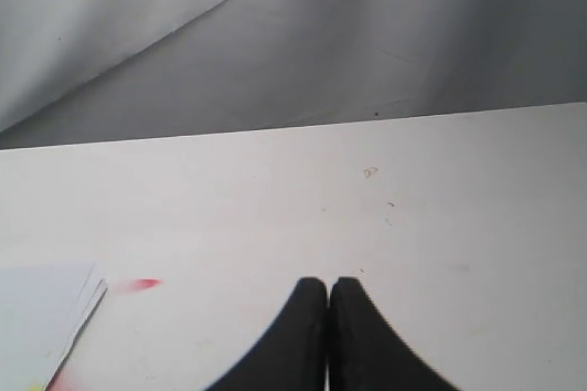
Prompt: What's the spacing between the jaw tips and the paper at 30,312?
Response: 14.8 inches

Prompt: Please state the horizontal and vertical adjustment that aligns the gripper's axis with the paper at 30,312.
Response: left 8.6 inches / down 6.2 inches

